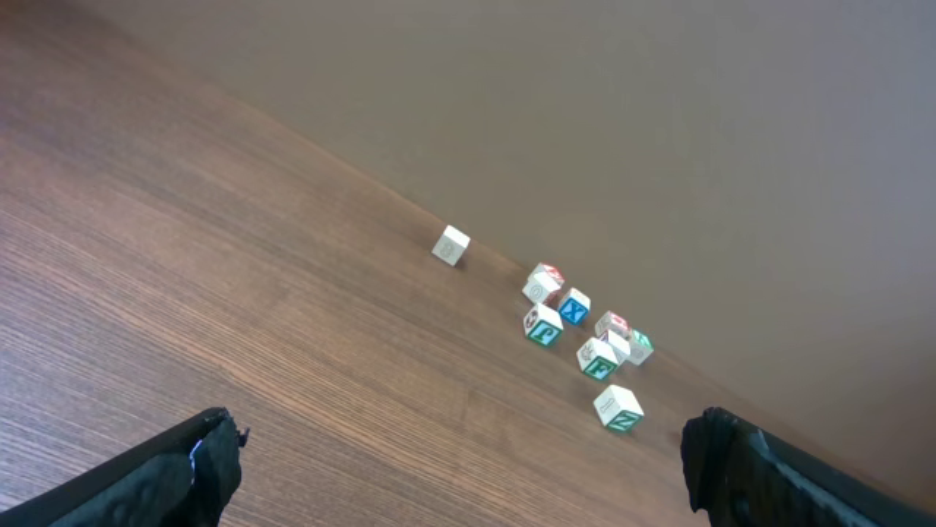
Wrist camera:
Only counting the approach direction, the green-faced cube @ (619,409) is forward of the fingertip plane by 274 mm.
Measured sideways from the fingers, the position of the pale wooden cube @ (600,363) is 141 mm right.
Measured sideways from the fingers, the position of the green-faced cube @ (619,409) is 142 mm right.
